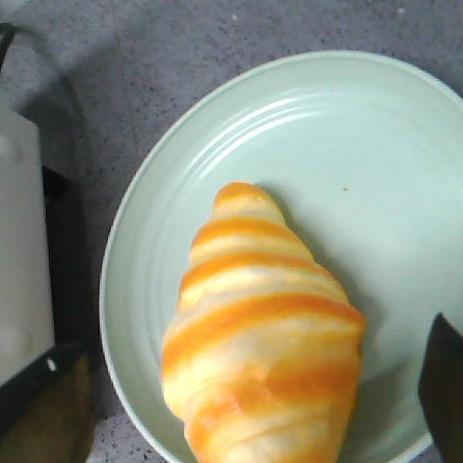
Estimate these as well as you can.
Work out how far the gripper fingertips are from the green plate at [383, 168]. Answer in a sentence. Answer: The green plate is 144 mm away.
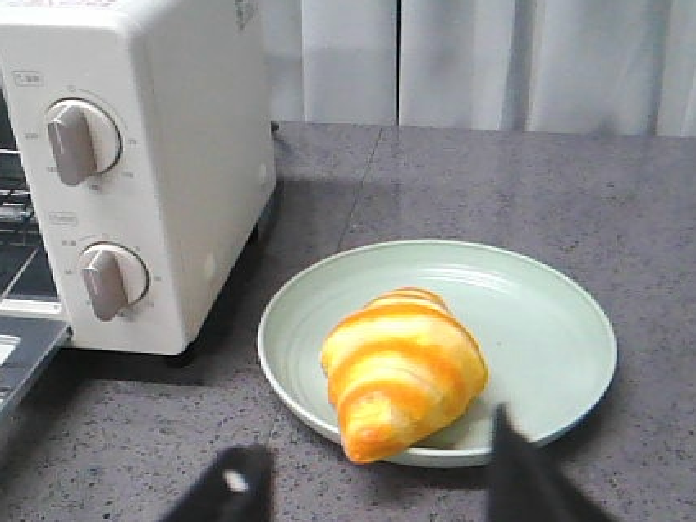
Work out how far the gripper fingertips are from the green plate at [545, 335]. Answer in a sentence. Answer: The green plate is 372 mm away.
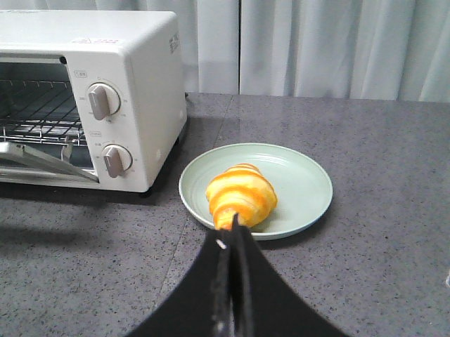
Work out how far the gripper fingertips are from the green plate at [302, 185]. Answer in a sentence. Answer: The green plate is 369 mm away.
